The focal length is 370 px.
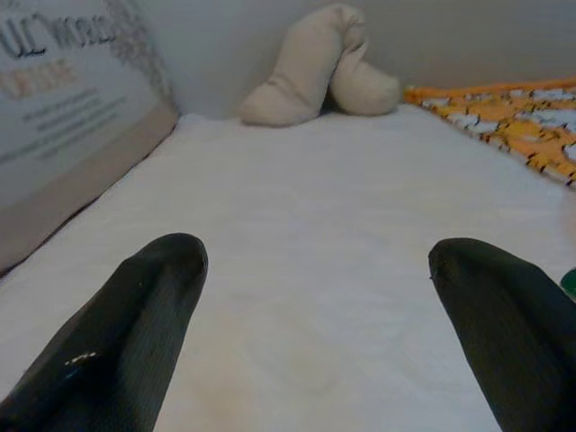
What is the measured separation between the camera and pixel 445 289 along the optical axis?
96 millimetres

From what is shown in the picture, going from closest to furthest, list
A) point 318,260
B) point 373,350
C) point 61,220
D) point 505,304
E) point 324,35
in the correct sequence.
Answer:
point 505,304 < point 373,350 < point 318,260 < point 61,220 < point 324,35

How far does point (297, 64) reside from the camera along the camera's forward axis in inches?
40.23

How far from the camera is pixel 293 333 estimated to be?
1.138 ft

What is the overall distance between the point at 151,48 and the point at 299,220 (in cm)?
84.2

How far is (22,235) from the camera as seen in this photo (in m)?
0.495

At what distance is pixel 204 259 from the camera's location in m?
0.102

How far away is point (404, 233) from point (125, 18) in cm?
91.7

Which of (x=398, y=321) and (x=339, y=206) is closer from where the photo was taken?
(x=398, y=321)

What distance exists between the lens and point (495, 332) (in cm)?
7.4

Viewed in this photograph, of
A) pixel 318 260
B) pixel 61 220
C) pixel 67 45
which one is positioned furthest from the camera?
pixel 67 45

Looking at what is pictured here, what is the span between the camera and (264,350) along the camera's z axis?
331 mm

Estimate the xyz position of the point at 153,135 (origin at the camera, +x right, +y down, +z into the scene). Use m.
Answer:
(-0.349, -0.197, 0.923)

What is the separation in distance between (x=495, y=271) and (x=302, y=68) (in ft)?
3.375

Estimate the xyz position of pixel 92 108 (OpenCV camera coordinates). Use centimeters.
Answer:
(-39.1, -20.6, 71.7)

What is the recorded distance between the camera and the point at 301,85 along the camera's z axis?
3.373 ft

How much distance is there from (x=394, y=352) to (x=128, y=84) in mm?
849

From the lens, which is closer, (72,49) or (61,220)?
(61,220)

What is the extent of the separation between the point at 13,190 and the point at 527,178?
0.793 metres

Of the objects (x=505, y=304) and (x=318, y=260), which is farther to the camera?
(x=318, y=260)

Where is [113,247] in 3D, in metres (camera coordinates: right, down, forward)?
(-0.245, 0.047, 0.505)

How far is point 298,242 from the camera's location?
49.0 centimetres

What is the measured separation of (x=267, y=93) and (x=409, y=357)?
2.870 feet
